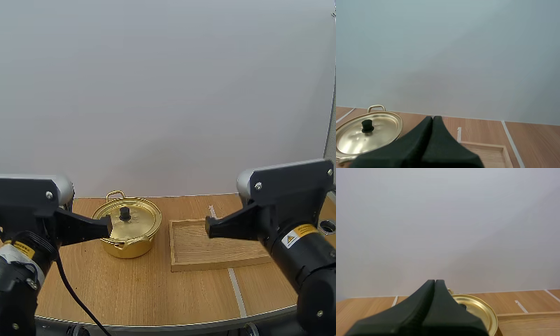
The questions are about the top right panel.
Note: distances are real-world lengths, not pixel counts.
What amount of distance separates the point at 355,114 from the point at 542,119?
727 mm

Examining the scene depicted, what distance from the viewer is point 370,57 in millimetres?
483

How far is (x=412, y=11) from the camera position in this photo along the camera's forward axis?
0.410 meters

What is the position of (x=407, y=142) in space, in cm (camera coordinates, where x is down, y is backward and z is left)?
(2.9, -6.7, 2.1)

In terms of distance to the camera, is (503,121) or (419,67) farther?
(503,121)

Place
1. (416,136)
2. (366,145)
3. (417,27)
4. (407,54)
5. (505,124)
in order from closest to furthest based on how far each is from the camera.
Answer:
(416,136)
(366,145)
(417,27)
(407,54)
(505,124)

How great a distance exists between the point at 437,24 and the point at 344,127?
1.286 feet

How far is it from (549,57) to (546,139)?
0.867 feet

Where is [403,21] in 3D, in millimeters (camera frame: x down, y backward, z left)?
(-201, -424, 142)

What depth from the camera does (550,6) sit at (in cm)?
37.1

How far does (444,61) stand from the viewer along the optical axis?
459 millimetres

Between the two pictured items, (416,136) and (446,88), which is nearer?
(416,136)

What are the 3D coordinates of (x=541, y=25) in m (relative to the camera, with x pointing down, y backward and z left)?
(-0.174, -0.389, -0.269)

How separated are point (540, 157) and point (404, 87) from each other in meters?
0.485

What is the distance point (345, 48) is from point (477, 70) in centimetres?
47.4

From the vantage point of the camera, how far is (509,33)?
0.406 m

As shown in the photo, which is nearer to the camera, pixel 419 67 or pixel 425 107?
pixel 419 67

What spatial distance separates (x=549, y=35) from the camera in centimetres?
39.7

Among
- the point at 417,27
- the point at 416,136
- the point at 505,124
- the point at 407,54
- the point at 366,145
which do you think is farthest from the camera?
the point at 505,124

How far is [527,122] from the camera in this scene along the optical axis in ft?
1.686

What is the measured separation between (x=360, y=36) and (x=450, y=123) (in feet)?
1.438

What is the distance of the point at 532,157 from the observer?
0.369 metres

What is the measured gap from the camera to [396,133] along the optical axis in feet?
1.111
